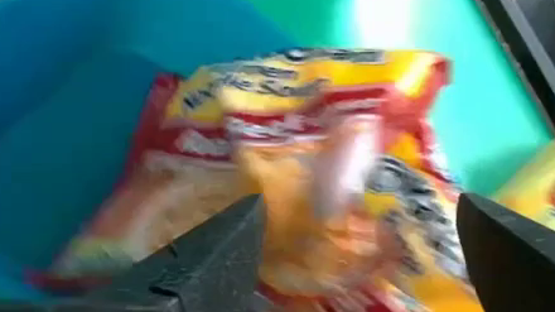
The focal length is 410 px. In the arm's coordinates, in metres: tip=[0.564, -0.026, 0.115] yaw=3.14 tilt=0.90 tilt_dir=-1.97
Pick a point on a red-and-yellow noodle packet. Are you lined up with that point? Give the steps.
Red-and-yellow noodle packet: at (310, 191)
Spot straight below the gripper: (343, 228)
Gap right in the image ~ -0.012 m
Gap up in the image ~ 0.009 m
Image right, in the arm's axes = (cos(yaw), sin(yaw)) = (cos(3.14), sin(3.14)) = (-1.000, 0.002)
Image up, in the arm's axes = (-sin(yaw), cos(yaw)) = (-0.002, -1.000)
Move = gap right * image right + gap up * image up = -0.012 * (-1.000, 0.002) + 0.009 * (-0.002, -1.000) = (0.012, -0.009) m
Goal = tip + move = (0.564, -0.026) + (0.012, -0.009) = (0.576, -0.035) m
Length of the move = sqrt(0.012**2 + (-0.009)**2) = 0.015 m
Lined up (within 0.02 m)? 0.015 < 0.02, so yes
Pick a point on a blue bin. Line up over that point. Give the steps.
Blue bin: at (46, 161)
Spot straight below the gripper: (343, 228)
Gap right in the image ~ -0.094 m
Gap up in the image ~ 0.036 m
Image right, in the arm's axes = (cos(yaw), sin(yaw)) = (cos(3.14), sin(3.14)) = (-1.000, 0.002)
Image up, in the arm's axes = (-sin(yaw), cos(yaw)) = (-0.002, -1.000)
Move = gap right * image right + gap up * image up = -0.094 * (-1.000, 0.002) + 0.036 * (-0.002, -1.000) = (0.094, -0.036) m
Goal = tip + move = (0.564, -0.026) + (0.094, -0.036) = (0.658, -0.062) m
Length of the move = sqrt(0.094**2 + (-0.036)**2) = 0.101 m
Lined up already (within 0.02 m)? 0.101 >= 0.02, so no
